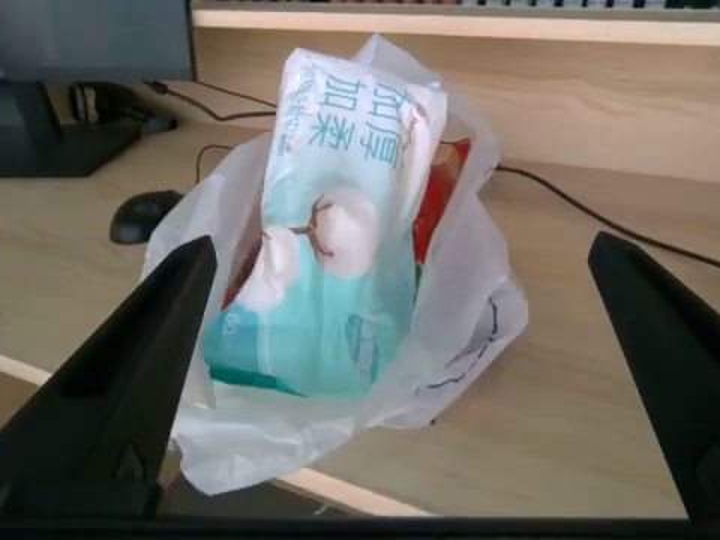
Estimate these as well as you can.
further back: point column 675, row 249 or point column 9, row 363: Point column 675, row 249.
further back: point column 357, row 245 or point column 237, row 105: Point column 237, row 105.
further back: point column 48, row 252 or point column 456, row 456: Point column 48, row 252.
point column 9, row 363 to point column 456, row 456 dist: 288 mm.
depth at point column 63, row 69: 578 mm.
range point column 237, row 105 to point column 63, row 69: 221 mm.
